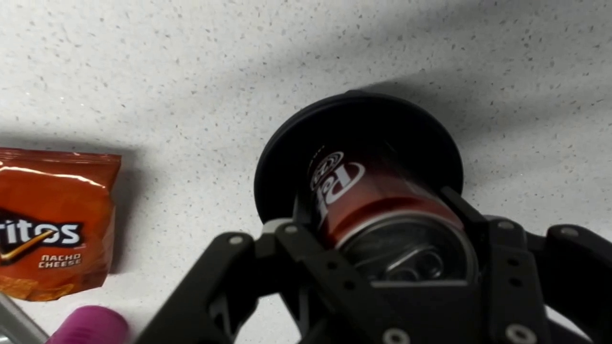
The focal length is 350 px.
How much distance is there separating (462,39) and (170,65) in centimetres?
18.3

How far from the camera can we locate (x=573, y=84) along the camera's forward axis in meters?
0.231

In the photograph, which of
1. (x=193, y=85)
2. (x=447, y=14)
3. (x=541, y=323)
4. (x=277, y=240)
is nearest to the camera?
(x=541, y=323)

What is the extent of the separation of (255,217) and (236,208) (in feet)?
0.056

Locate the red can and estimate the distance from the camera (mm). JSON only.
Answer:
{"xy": [390, 207], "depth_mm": 123}

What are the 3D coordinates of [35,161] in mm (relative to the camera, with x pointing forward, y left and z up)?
(220, 171, 7)

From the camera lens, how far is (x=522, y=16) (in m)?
0.209

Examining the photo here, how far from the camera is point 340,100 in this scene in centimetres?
19.1

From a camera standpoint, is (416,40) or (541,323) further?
(416,40)

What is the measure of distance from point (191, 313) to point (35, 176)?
198 millimetres

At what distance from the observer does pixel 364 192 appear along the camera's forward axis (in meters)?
0.136

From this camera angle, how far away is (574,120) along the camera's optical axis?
24.3 centimetres

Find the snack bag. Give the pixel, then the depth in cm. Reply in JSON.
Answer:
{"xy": [57, 206], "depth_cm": 22.9}

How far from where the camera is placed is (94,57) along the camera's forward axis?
223 millimetres

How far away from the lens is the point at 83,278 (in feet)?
0.883

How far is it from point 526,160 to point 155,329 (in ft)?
0.885

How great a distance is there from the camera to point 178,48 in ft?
0.719

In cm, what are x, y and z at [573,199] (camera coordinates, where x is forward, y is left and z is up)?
(27.8, -20.9, -2.2)
